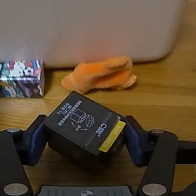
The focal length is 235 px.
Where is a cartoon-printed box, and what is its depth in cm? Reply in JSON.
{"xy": [16, 78], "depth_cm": 19.4}
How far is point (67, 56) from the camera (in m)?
0.213
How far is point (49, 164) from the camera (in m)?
0.163
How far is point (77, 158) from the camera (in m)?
0.120
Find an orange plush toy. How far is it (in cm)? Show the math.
Pixel: (104, 77)
Endpoints: (62, 83), (133, 71)
Size in the image = sqrt((133 - 62)^2 + (83 - 71)^2) = 72 px
True size: about 6.7 cm
Depth = focal length * true size / size in the image = 235 * 6.7 / 72 = 21.9 cm
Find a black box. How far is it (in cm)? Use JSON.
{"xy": [85, 126], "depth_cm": 12.0}
